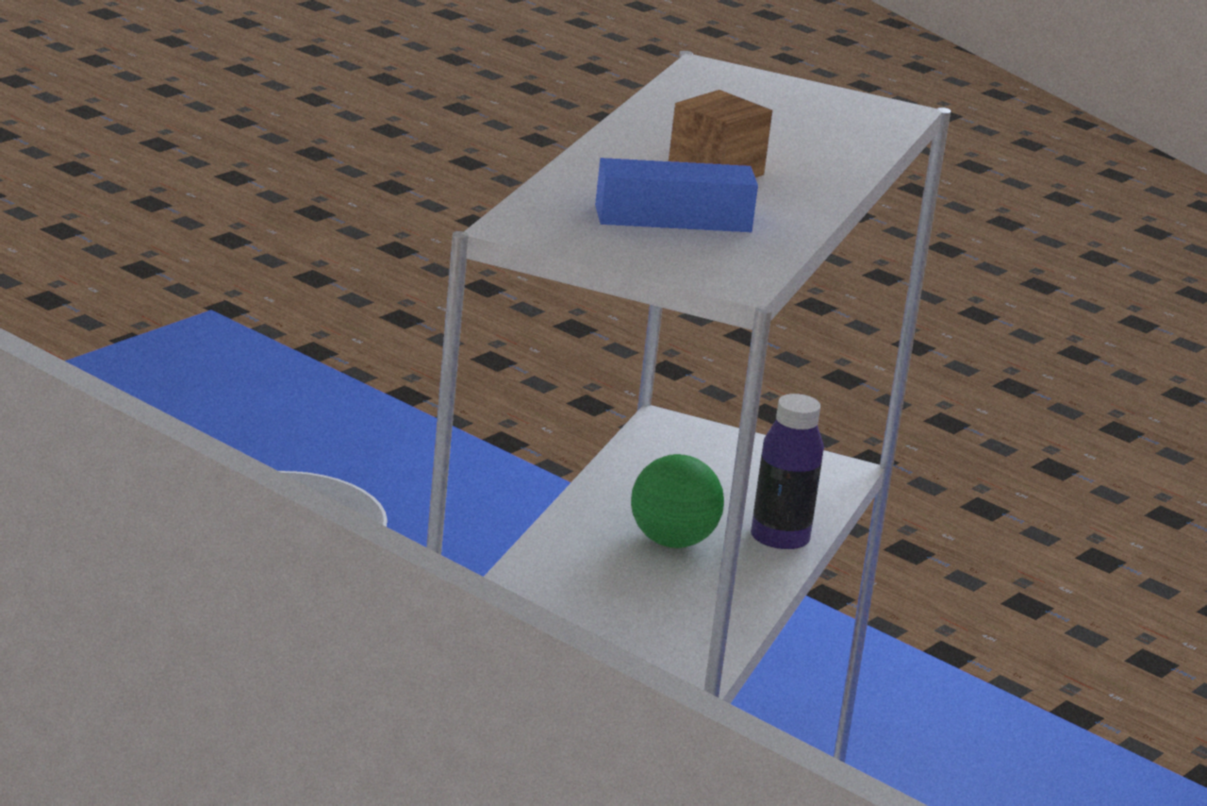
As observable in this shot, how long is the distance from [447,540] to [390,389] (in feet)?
7.433

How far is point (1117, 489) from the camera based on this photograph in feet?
15.875

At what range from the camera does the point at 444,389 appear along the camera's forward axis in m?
1.814

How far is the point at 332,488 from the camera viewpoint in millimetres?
2620

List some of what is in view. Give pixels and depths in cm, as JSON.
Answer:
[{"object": "block", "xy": [676, 194], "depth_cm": 180.6}, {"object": "ball", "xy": [677, 500], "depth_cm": 200.5}]

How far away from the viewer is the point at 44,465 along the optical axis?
1861 mm

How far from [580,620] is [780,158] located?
34.2cm

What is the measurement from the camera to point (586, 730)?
5.260ft

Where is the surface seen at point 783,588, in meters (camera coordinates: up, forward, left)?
(-0.130, 2.008, -0.126)

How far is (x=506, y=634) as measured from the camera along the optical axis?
162.3 cm

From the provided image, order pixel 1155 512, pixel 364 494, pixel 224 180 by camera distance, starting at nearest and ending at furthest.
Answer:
pixel 364 494
pixel 1155 512
pixel 224 180

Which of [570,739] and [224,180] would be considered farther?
[224,180]

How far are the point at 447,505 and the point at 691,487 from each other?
73.9cm

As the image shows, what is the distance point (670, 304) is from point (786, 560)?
36.5 centimetres

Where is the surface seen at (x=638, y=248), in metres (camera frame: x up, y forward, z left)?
(0.096, 1.780, -0.022)

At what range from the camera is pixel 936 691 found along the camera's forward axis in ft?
8.197

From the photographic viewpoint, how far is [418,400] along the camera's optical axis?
4.875m

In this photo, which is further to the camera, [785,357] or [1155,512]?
[785,357]
